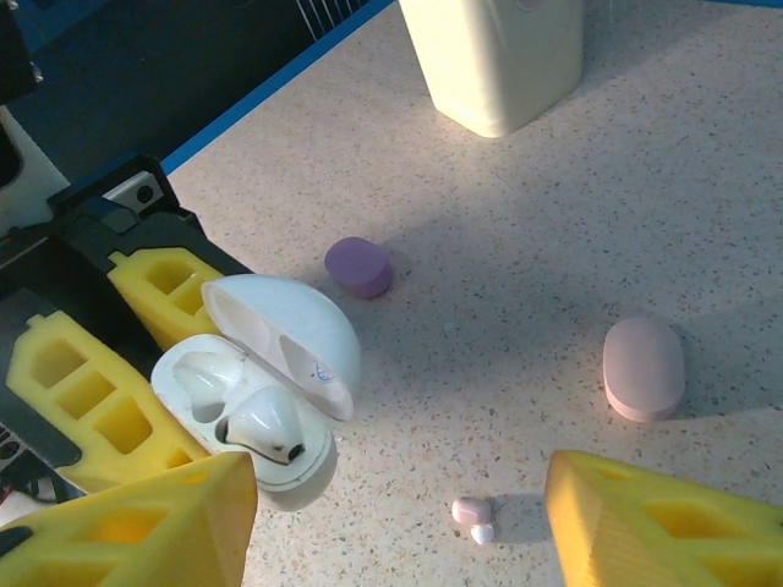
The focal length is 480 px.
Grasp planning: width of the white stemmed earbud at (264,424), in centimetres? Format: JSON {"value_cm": 1.6}
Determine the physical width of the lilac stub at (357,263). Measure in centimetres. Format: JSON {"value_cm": 4.2}
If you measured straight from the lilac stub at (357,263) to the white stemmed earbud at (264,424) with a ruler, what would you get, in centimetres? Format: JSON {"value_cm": 28.1}
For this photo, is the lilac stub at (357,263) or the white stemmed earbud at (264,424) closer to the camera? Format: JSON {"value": "white stemmed earbud"}
